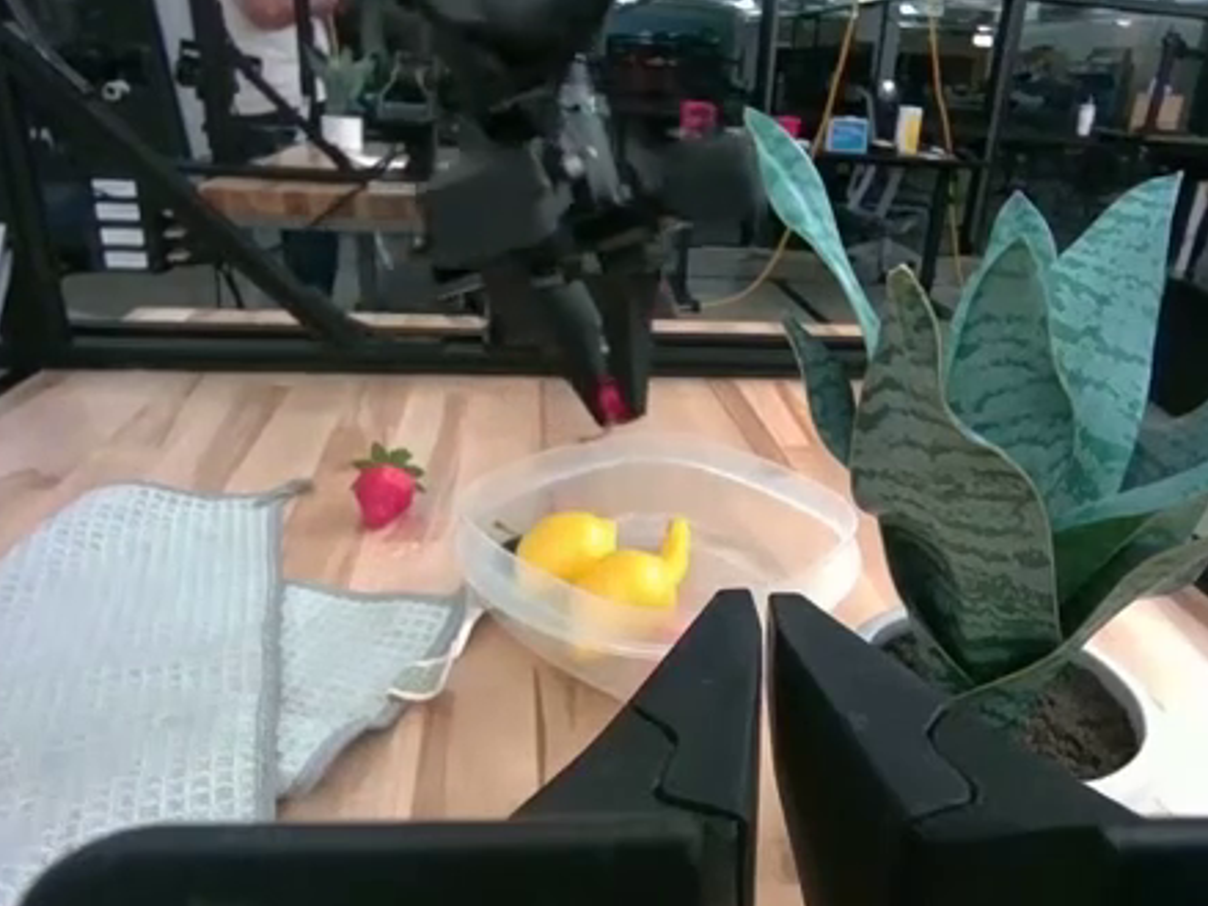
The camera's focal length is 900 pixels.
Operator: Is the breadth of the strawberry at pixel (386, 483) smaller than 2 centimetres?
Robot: No
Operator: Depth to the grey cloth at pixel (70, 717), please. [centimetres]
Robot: 32.6 centimetres
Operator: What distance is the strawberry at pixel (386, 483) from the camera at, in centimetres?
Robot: 48.6 centimetres
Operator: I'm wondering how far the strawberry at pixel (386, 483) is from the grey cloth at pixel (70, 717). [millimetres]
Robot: 191 millimetres
